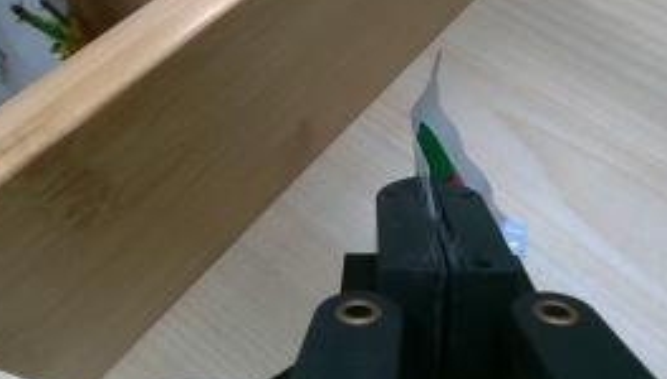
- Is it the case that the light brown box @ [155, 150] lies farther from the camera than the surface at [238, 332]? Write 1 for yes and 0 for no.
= 0
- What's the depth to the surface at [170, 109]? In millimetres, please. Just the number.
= 105
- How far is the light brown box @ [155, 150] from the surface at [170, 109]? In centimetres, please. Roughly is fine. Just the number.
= 1
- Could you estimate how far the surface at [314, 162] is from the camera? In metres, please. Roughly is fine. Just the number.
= 0.17
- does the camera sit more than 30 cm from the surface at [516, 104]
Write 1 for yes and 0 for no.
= 0
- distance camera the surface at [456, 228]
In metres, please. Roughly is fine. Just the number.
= 0.09
